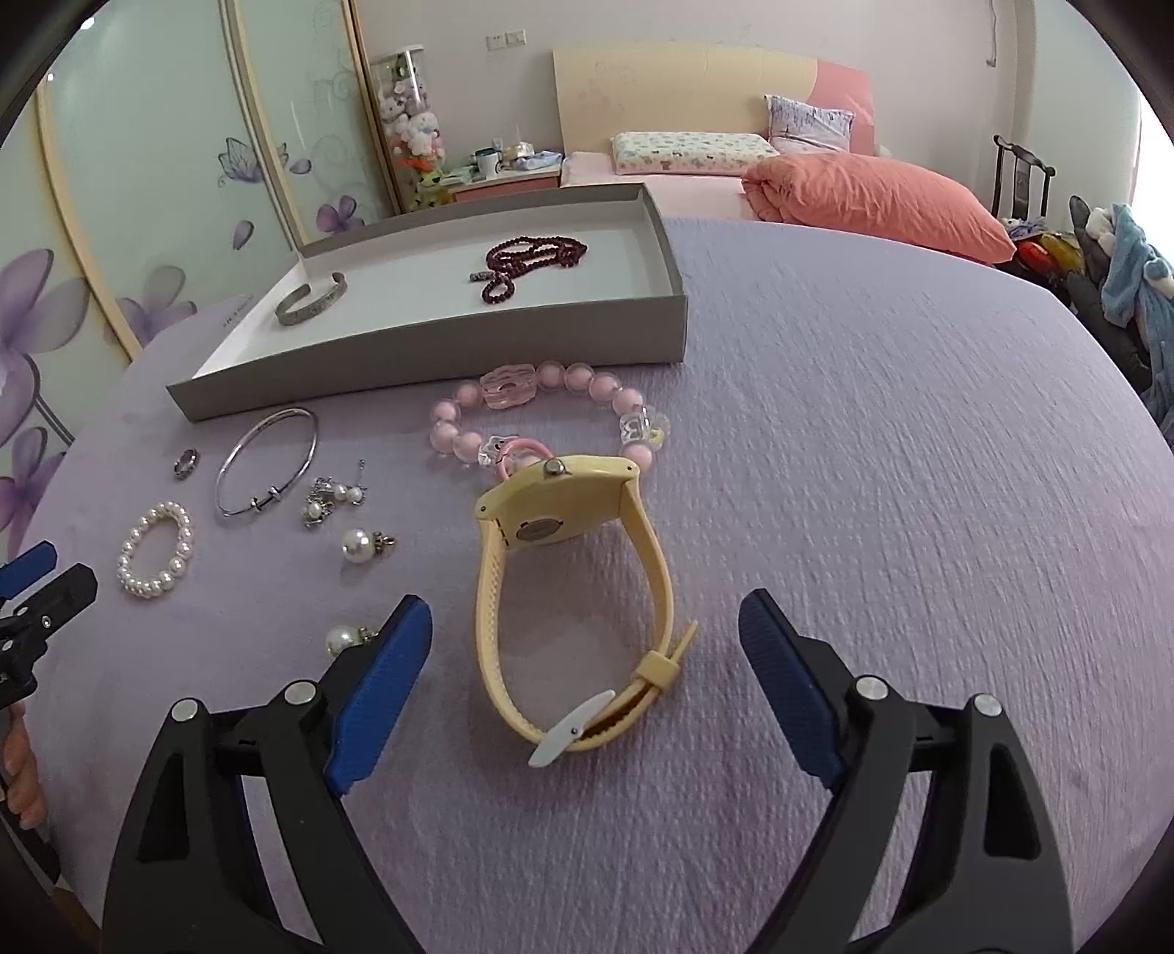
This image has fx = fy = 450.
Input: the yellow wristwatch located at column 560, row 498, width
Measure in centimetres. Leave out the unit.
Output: 5
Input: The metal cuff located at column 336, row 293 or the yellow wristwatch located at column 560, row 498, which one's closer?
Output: yellow wristwatch
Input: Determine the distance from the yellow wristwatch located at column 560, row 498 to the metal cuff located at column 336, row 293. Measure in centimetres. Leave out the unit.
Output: 29
